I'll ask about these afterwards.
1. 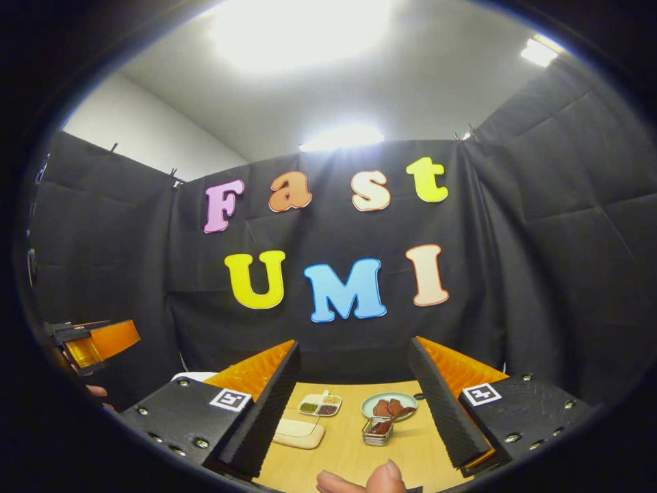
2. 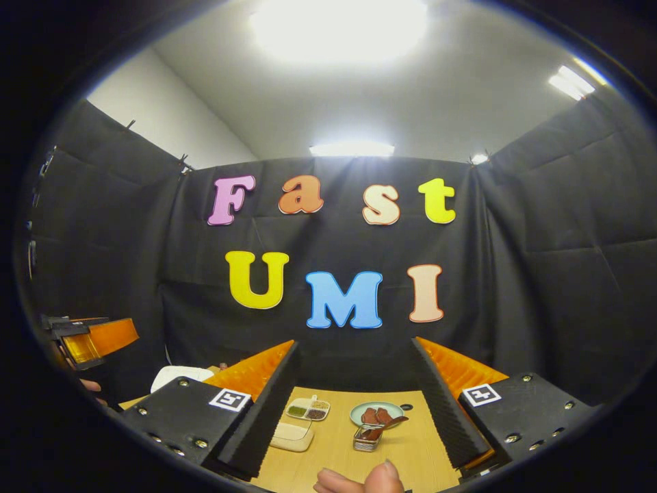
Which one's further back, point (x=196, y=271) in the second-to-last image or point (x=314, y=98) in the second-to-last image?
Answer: point (x=314, y=98) in the second-to-last image
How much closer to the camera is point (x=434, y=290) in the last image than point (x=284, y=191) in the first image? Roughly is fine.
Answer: 0.16 m
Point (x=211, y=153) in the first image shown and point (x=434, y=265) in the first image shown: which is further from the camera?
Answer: point (x=211, y=153) in the first image shown
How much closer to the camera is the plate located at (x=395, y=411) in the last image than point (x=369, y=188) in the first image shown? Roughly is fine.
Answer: 0.46 m
